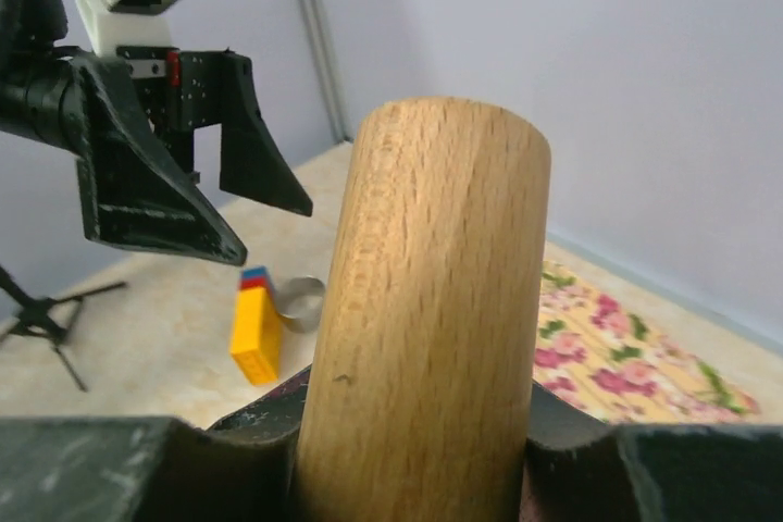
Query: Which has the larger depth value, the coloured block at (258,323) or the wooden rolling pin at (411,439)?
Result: the coloured block
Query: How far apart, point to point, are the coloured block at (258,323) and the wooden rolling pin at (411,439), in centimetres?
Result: approx. 51.7 centimetres
